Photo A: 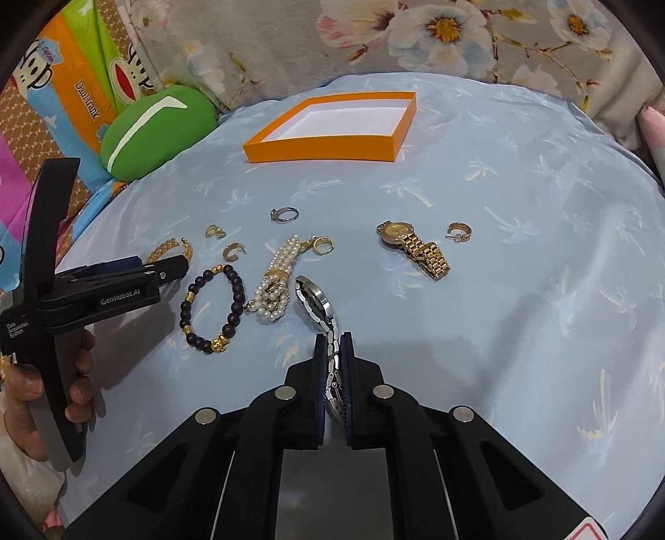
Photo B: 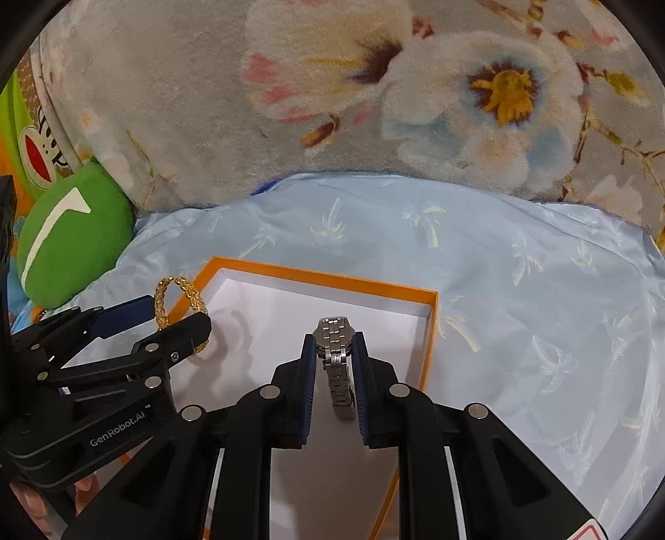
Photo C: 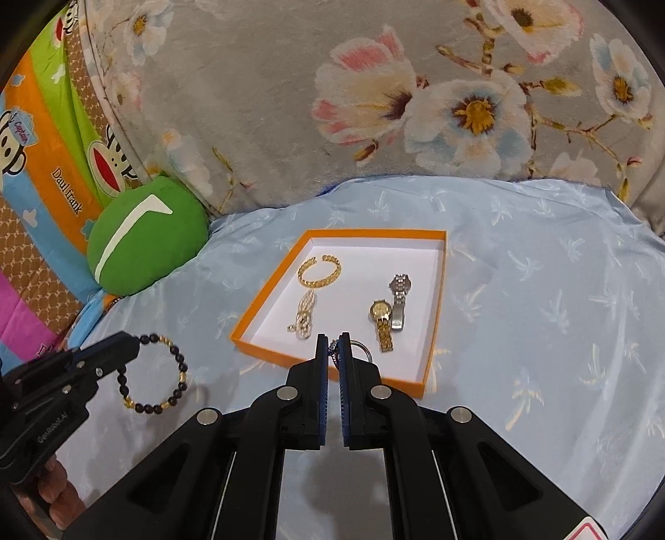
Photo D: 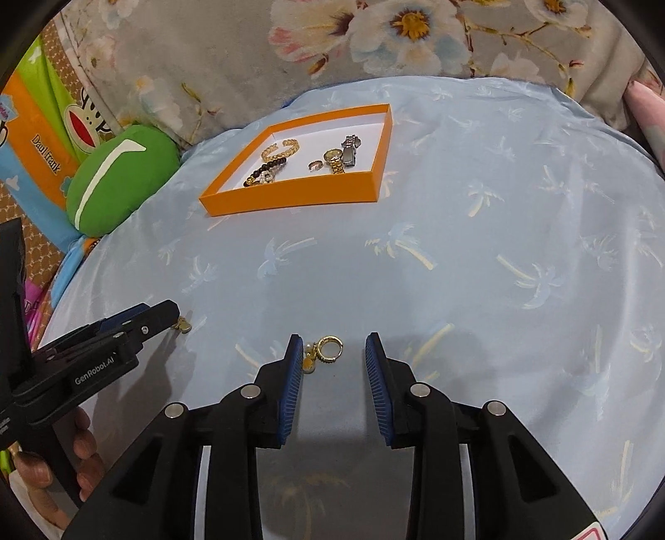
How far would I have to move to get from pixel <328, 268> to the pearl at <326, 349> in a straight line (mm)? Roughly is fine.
60 mm.
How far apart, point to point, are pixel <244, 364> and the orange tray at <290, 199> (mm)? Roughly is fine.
158 mm.
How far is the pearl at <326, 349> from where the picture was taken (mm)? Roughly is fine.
139 mm.
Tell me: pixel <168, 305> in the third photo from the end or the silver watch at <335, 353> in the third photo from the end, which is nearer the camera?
The silver watch at <335, 353> in the third photo from the end.
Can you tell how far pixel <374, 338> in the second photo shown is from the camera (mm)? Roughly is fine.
184 mm.
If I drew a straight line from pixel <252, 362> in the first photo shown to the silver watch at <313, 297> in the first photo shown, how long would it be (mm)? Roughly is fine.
51 mm.
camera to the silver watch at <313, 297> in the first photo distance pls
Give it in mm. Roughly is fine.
136 mm.
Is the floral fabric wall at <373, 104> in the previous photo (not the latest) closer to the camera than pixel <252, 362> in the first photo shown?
No.
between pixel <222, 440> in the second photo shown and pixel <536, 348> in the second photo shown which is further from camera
Pixel <536, 348> in the second photo shown.
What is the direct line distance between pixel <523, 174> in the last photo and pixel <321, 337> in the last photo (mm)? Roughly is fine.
240 mm.
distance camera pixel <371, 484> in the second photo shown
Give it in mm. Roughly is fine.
116 mm.
